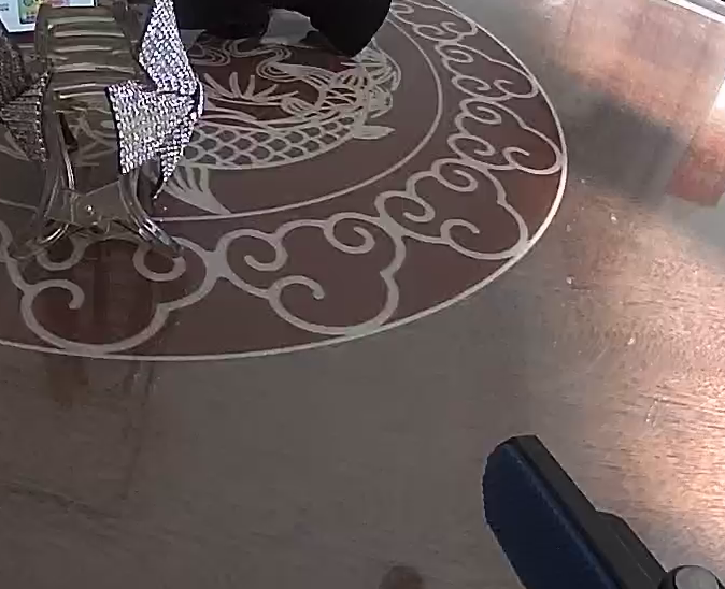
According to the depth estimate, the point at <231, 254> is 18.1cm from the camera.
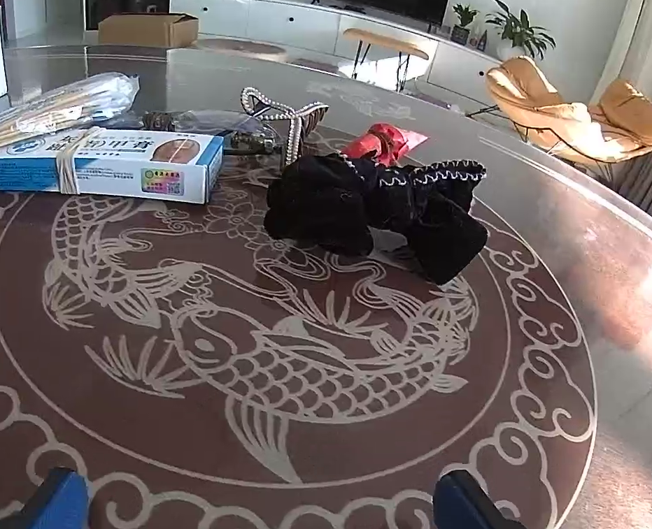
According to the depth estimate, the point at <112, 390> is 12.3cm from the camera.
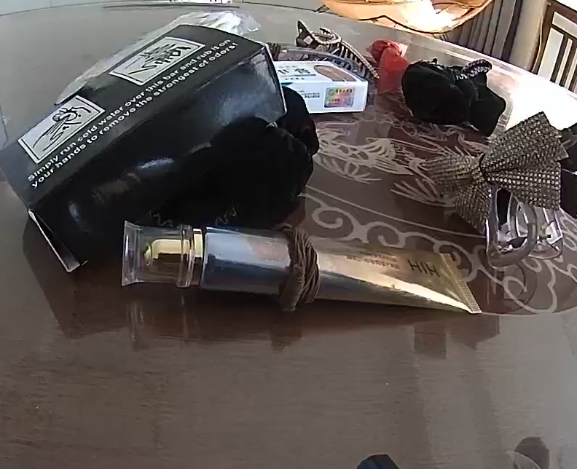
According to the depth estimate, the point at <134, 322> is 13.6cm from the camera.
